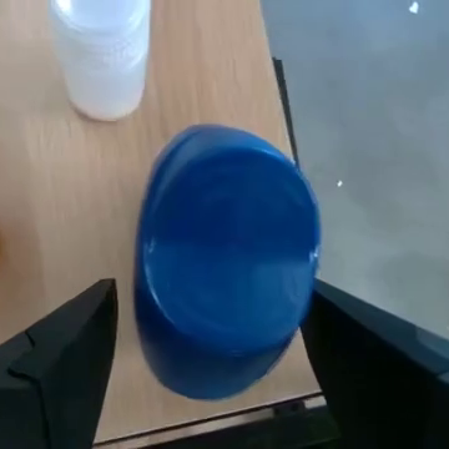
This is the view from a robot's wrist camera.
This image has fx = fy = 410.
(1) Sorting items by how far they are from the camera, closest first, does the blue jar come after the white bottle near <99, 26>?
Solution: no
(2) Suppose the white bottle near <99, 26> stays put and the blue jar is blown toward it. Would the blue jar drift to the right in the photo?
Solution: no
(3) Suppose the blue jar gets packed so it sits right over the white bottle near <99, 26>. In the photo, does the blue jar move right or left?
Solution: left
(4) If a grayscale depth render shows close things white and distant things black, which would be blacker, the white bottle near <99, 26> or the blue jar?
Solution: the white bottle
(5) Viewing this photo on a small screen that starts at the top and scrolls down, which of the white bottle near <99, 26> or the blue jar comes into view first?
Solution: the white bottle
